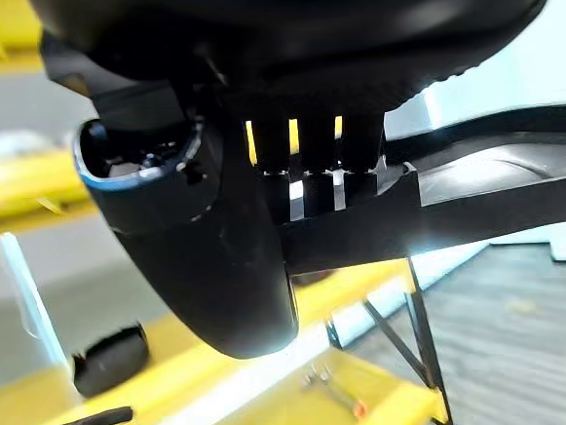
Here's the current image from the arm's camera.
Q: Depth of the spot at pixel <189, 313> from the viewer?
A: 6.9 centimeters
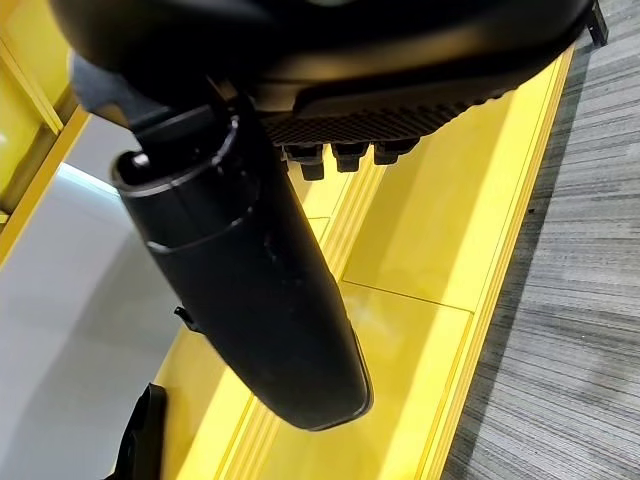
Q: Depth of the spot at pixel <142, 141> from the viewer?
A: 5.1 centimeters
